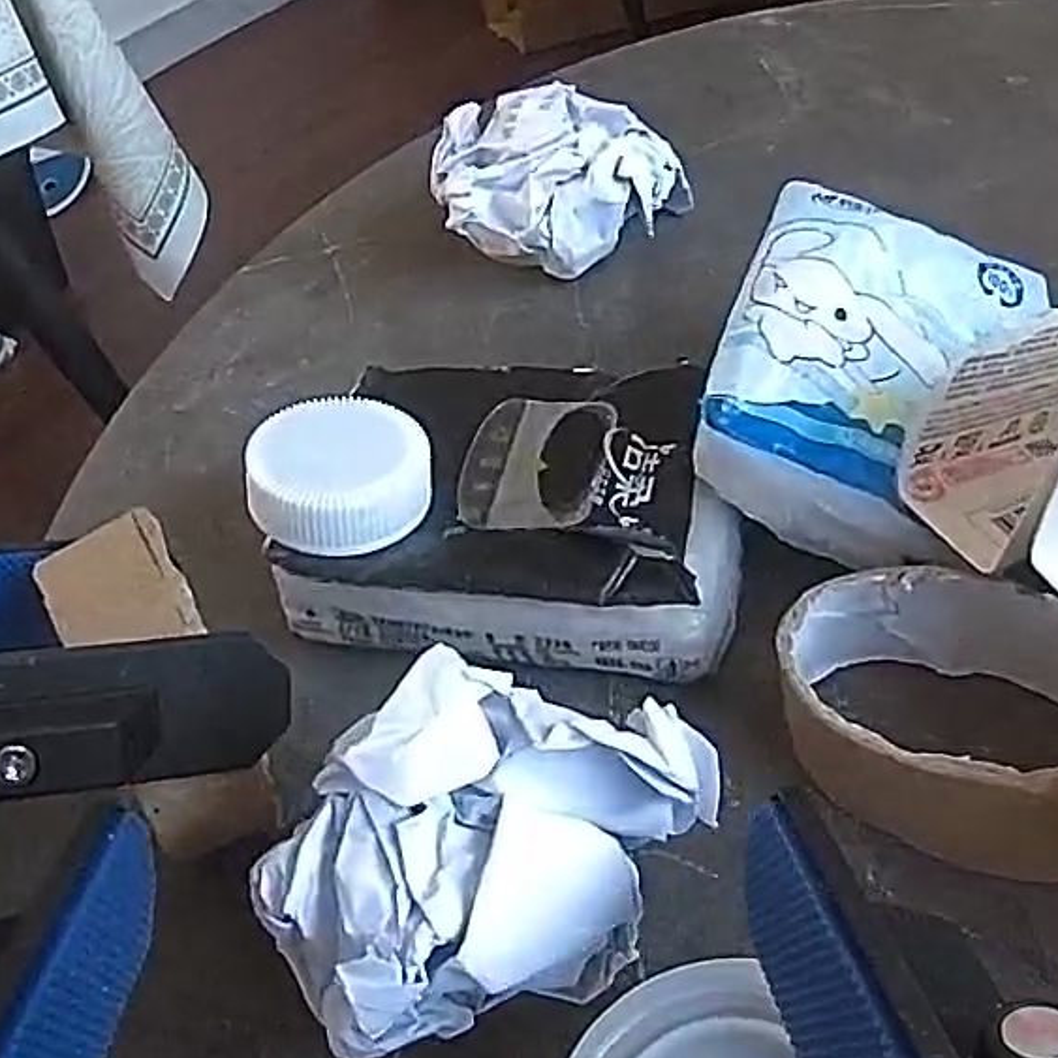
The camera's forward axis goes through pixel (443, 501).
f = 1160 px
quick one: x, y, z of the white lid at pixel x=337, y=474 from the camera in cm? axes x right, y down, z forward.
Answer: (-1.7, -0.5, 18.4)
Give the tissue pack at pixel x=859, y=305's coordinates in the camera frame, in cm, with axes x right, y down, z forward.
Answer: (6.9, -3.4, 18.2)
